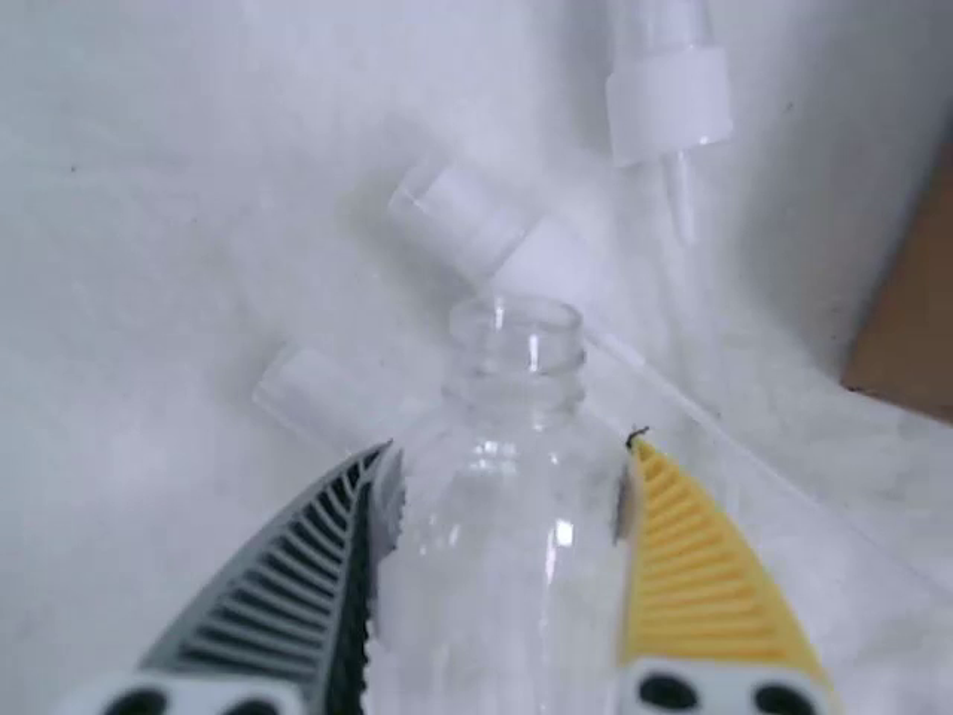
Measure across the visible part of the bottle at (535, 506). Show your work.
Physical size ≈ 5.0 cm
Edges: (372, 503), (627, 509)
Size in the image = sqrt((627 - 372)^2 + (509 - 503)^2) = 255 px
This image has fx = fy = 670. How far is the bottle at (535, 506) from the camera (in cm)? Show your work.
Distance from the camera = focal length * physical size / size in the image = 670 * 5.0 / 255 = 13.1 cm
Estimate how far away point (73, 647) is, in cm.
15.3
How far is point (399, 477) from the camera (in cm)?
13.5
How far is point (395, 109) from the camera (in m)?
0.138
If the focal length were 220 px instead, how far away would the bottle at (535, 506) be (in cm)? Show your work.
Distance from the camera = focal length * physical size / size in the image = 220 * 5.0 / 255 = 4.3 cm
